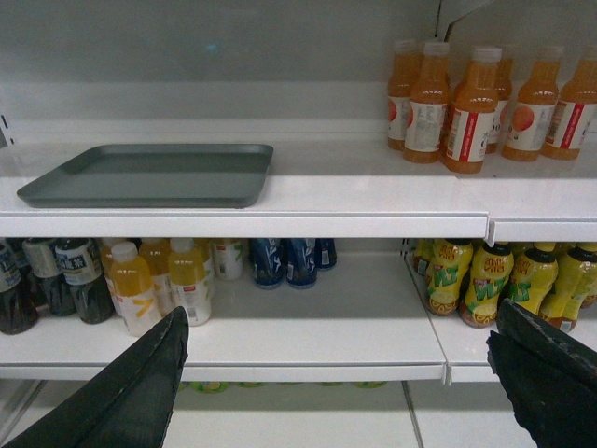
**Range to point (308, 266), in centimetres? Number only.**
81.1

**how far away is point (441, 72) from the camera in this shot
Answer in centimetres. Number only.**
61.6

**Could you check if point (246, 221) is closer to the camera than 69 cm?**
Yes

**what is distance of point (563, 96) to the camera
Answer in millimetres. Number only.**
660

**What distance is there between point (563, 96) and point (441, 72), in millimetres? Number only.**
240

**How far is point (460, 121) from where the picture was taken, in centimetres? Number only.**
60.8

